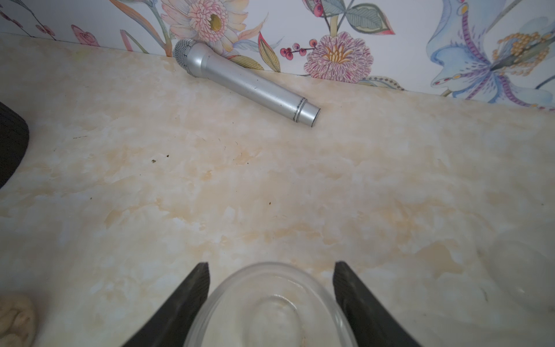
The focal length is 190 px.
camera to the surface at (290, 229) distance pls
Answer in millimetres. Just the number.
207
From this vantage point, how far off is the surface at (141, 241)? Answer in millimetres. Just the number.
209
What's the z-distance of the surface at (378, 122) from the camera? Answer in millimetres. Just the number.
262
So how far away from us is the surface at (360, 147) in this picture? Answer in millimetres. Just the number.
247
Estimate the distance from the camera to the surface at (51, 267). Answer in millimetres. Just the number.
201
